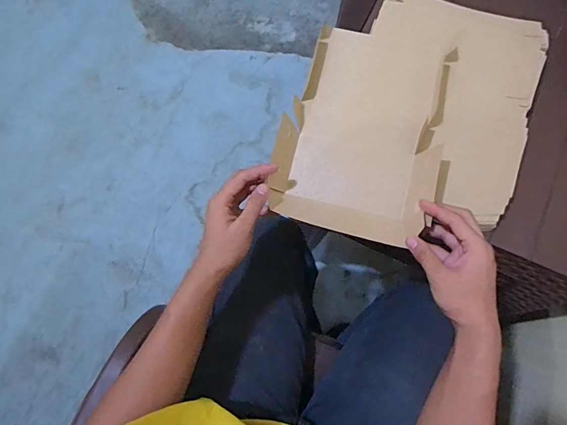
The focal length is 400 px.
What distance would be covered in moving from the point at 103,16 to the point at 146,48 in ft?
0.64

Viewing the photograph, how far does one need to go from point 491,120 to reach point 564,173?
0.13 m

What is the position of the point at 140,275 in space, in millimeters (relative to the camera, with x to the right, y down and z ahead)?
(-409, 181, 1145)

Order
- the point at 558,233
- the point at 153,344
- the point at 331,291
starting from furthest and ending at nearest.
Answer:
the point at 331,291 → the point at 558,233 → the point at 153,344

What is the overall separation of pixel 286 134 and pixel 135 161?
824mm

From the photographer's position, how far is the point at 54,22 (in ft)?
4.48

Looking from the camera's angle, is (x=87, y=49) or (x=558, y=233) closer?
(x=558, y=233)

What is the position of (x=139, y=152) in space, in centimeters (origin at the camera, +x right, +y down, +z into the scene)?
(-44.2, -18.5, 123.1)

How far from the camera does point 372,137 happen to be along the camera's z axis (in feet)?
1.81

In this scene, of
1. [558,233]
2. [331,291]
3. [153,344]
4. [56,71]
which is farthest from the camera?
[56,71]

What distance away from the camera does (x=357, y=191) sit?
54.2 cm

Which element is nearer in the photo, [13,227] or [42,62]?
[13,227]

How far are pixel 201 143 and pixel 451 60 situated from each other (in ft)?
2.71

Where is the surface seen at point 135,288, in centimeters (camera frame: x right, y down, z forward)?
(-41.7, 21.4, 113.1)

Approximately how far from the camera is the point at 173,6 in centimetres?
140.6

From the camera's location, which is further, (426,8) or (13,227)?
(13,227)

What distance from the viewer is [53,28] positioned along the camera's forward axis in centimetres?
135.3

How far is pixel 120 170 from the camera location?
3.999ft

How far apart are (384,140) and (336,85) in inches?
4.28

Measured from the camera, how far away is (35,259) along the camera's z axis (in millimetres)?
1155

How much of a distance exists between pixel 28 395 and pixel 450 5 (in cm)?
132.8

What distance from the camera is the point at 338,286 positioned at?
1135 millimetres

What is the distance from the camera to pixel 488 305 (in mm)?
424
